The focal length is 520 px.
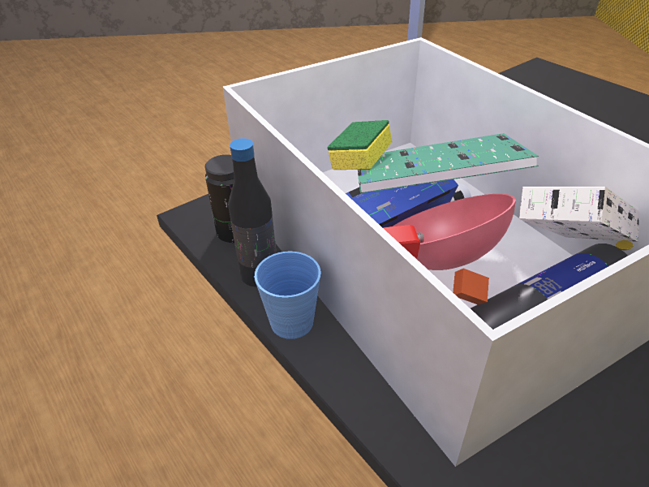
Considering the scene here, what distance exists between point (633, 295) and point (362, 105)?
1.947 feet

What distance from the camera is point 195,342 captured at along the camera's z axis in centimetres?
175.1

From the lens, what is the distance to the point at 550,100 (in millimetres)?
779

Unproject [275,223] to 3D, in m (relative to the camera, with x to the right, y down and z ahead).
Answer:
(-0.079, -0.032, 0.845)

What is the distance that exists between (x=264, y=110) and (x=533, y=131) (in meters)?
0.439

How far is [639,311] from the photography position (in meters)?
0.614

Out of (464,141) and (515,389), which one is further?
(464,141)

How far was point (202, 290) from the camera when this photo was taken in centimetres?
193.8

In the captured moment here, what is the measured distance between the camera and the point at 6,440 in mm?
1497

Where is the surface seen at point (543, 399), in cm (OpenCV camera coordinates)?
(25.6, 18.3, 61.4)

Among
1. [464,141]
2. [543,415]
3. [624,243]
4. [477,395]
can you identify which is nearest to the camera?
[477,395]

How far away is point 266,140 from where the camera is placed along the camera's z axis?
74.9 centimetres

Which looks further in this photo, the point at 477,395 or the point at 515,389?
the point at 515,389

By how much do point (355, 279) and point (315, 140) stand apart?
1.371 feet

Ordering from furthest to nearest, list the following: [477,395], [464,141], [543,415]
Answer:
[464,141] → [543,415] → [477,395]

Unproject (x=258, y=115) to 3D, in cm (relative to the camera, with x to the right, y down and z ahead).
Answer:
(-9.6, -18.5, 76.0)

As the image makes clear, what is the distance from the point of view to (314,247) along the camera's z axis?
73.1 centimetres

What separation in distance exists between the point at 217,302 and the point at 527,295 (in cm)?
139.8

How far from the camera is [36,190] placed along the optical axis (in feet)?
8.056

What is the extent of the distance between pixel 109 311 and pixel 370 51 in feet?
4.550

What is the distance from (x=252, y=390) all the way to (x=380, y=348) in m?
1.046

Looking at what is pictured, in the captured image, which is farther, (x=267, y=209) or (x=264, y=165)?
(x=264, y=165)

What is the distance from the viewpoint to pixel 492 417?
1.822 ft
